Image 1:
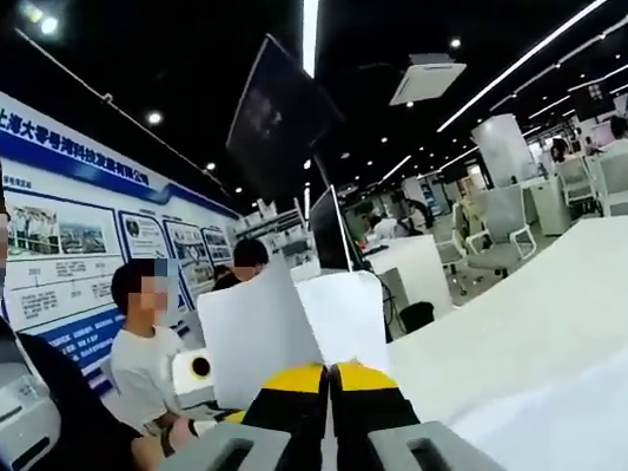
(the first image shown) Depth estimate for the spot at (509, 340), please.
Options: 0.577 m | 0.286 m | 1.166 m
0.286 m
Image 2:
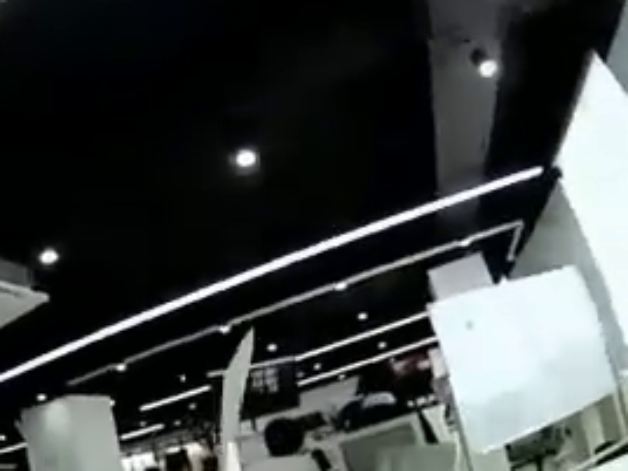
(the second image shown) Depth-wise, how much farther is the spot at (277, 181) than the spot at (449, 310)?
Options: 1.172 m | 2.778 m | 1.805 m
1.805 m
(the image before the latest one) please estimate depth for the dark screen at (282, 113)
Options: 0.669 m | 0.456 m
0.669 m
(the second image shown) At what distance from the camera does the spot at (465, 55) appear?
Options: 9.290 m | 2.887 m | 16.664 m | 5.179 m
2.887 m
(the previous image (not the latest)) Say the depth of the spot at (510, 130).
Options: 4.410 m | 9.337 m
4.410 m
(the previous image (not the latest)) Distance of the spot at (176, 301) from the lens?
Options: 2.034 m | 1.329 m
2.034 m
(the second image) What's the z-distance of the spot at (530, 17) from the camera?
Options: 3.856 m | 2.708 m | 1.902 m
2.708 m
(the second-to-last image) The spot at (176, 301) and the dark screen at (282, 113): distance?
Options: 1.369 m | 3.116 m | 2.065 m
2.065 m
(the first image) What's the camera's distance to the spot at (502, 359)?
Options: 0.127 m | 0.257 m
0.257 m
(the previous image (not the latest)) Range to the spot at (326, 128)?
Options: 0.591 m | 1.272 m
0.591 m
